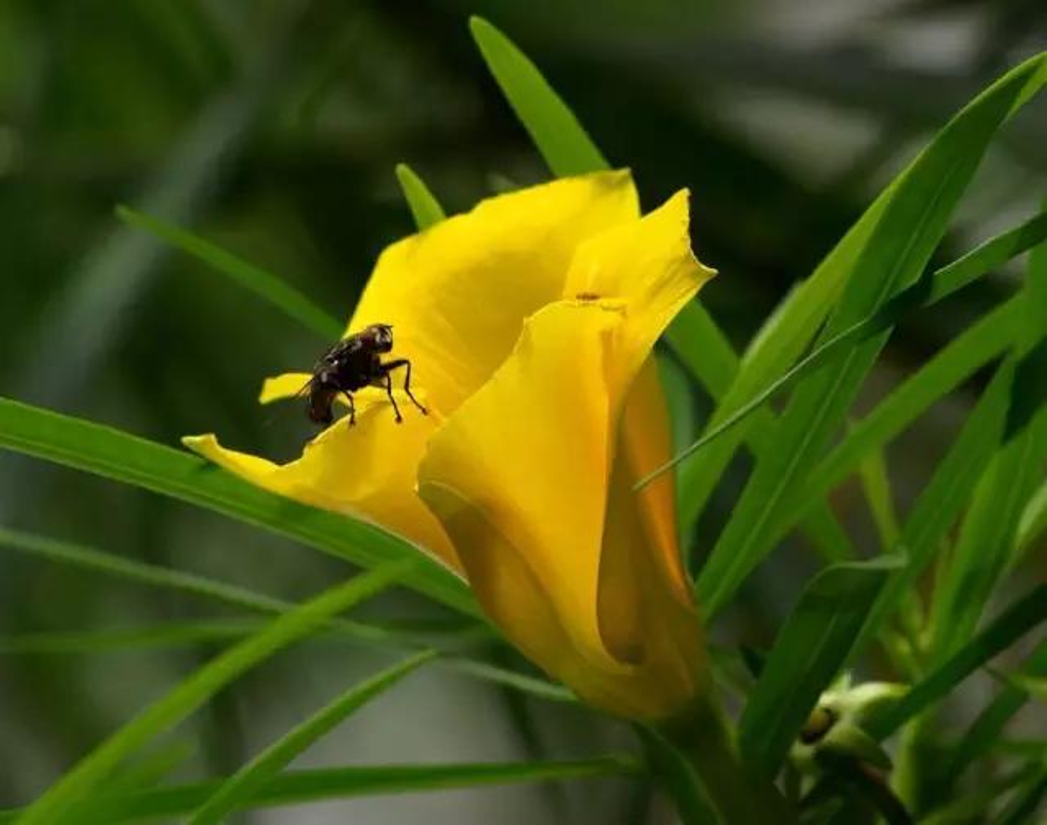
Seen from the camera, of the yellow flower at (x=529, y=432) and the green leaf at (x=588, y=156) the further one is the green leaf.
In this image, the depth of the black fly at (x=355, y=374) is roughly 24.1 cm.
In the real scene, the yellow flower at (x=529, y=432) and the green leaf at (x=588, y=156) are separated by 5.4 cm, point to point.
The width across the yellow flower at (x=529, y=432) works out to 4.7 cm.
